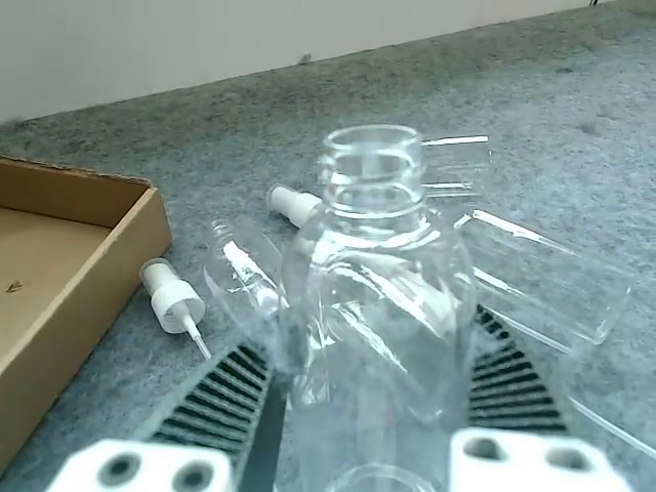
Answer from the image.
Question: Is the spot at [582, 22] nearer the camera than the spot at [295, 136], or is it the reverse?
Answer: The spot at [295, 136] is closer to the camera.

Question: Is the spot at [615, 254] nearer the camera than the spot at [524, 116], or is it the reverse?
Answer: The spot at [615, 254] is closer to the camera.

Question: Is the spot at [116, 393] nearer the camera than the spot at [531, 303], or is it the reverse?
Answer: The spot at [116, 393] is closer to the camera.

